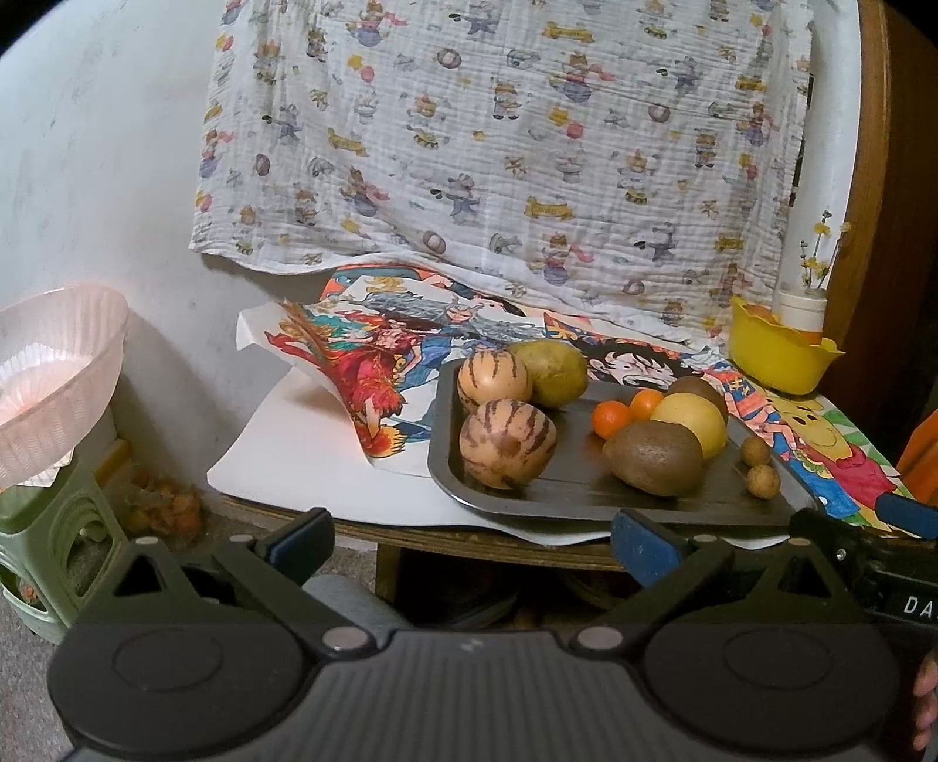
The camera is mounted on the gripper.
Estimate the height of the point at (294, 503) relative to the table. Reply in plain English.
Relative to the table, the height of the point at (294, 503) is 0.0 centimetres.
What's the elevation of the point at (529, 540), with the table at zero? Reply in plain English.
Measured up from the table, the point at (529, 540) is at 0.0 centimetres.
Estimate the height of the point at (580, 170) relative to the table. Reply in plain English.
Relative to the table, the height of the point at (580, 170) is 21.0 centimetres.
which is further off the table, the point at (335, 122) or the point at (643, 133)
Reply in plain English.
The one that's higher is the point at (643, 133).
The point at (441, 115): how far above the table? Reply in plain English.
Measured up from the table, the point at (441, 115) is at 24.8 centimetres.
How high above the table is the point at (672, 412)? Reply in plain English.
The point at (672, 412) is 4.5 centimetres above the table.
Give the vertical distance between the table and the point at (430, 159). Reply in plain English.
Relative to the table, the height of the point at (430, 159) is 17.9 centimetres.
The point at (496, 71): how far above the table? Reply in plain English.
Measured up from the table, the point at (496, 71) is at 33.2 centimetres.
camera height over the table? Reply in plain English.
The lens's height over the table is 16.7 centimetres.
